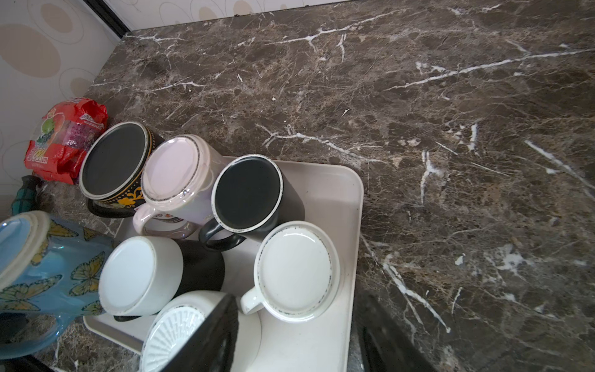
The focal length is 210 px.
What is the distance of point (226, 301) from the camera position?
8.4 cm

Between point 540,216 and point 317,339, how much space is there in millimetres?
274

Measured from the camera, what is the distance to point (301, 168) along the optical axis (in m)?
0.308

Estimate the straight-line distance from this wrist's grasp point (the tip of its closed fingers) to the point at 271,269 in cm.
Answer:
10.3

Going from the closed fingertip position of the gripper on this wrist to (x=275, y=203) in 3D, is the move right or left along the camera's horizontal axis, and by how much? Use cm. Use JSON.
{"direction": "left", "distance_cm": 2.0}

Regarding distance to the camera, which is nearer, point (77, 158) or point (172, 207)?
point (172, 207)

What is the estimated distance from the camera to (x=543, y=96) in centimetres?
26.9

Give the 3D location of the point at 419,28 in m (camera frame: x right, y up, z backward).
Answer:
(0.212, 0.254, -0.362)

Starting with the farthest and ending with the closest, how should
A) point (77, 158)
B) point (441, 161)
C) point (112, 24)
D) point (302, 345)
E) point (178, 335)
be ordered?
point (112, 24), point (77, 158), point (441, 161), point (302, 345), point (178, 335)

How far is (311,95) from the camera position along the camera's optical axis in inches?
14.37

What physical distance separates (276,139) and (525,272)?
1.111 ft

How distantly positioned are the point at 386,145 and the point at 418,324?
0.672 ft

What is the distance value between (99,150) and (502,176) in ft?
1.651

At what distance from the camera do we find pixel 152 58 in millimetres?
543

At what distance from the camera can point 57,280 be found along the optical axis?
0.216 meters

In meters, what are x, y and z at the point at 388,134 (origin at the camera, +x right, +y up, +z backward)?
(0.132, 0.067, -0.303)

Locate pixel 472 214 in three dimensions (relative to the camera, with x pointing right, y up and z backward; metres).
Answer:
(0.203, -0.033, -0.242)

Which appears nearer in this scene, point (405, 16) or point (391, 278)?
point (391, 278)

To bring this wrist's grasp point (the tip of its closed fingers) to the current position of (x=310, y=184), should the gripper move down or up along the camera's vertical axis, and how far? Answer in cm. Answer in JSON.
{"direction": "up", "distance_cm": 5.0}

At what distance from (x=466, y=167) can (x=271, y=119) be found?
292 mm

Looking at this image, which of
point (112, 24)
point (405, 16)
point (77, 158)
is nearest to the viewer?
point (405, 16)

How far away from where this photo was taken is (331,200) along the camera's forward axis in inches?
11.19

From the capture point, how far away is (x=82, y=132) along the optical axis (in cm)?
43.1

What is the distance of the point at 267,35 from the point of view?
1.497 ft

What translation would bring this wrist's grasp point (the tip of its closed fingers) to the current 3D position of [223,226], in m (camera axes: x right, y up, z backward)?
(-0.070, 0.012, -0.108)

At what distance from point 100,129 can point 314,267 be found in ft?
1.828

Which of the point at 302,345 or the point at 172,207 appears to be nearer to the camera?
the point at 172,207
